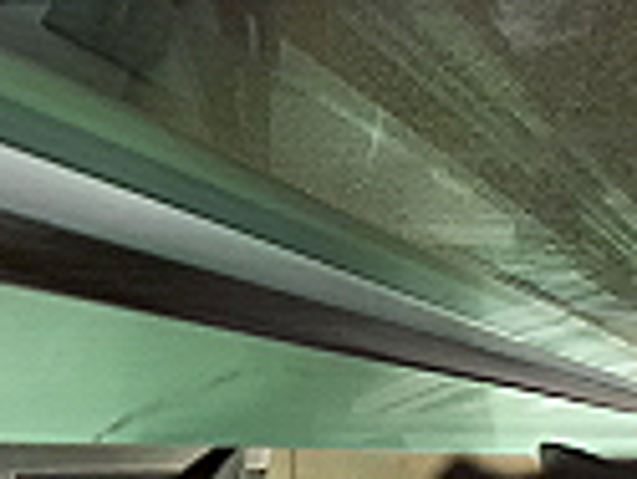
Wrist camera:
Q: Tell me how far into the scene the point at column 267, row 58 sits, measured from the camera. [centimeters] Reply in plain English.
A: The distance from the camera to the point at column 267, row 58 is 10.7 centimeters.
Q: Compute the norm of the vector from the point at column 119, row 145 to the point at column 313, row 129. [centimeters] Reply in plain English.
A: The estimated distance from the point at column 313, row 129 to the point at column 119, row 145 is 4.8 centimeters.
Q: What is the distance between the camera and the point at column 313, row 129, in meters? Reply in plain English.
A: The camera is separated from the point at column 313, row 129 by 0.118 meters.
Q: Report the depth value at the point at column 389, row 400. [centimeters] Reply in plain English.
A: Seen from the camera, the point at column 389, row 400 lies at a depth of 12.8 centimeters.
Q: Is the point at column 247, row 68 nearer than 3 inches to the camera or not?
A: Nope.
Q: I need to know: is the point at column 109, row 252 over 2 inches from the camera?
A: Yep.
